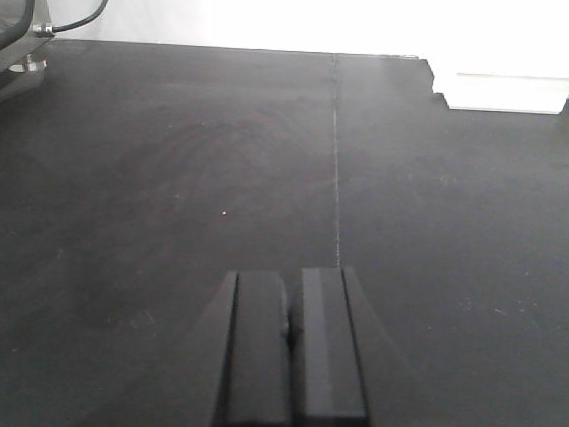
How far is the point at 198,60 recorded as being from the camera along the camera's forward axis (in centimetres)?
71.2

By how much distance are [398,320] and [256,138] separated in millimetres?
267

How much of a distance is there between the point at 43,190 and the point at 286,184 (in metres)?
0.211

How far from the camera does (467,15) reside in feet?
2.332

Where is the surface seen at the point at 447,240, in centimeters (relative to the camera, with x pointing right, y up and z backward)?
(12.6, -2.1, -38.3)

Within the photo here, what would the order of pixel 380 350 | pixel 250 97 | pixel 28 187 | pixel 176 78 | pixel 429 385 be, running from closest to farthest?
1. pixel 380 350
2. pixel 429 385
3. pixel 28 187
4. pixel 250 97
5. pixel 176 78

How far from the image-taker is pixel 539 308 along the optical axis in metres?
0.330

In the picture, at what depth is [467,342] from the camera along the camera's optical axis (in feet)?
1.001

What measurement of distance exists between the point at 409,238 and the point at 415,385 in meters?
0.318

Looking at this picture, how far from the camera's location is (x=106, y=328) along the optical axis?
1.011 feet

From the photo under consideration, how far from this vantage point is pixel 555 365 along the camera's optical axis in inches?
11.55

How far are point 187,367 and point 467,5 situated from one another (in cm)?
76.1

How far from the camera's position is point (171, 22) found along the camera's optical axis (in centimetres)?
76.8

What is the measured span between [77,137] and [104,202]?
0.132m

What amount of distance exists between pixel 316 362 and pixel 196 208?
33.7 cm

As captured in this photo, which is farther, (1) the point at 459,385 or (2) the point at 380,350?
(1) the point at 459,385

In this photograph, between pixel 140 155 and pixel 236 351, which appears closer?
pixel 236 351

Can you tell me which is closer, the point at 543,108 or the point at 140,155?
the point at 140,155

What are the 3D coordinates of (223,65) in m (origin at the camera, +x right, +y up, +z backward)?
(-0.088, 0.213, -0.695)

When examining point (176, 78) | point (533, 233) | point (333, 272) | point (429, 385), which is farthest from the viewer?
point (176, 78)

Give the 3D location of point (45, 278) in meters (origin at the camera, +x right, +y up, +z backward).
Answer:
(-0.162, -0.044, -0.341)

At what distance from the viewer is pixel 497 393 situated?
27.8cm

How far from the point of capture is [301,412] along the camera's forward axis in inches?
2.98
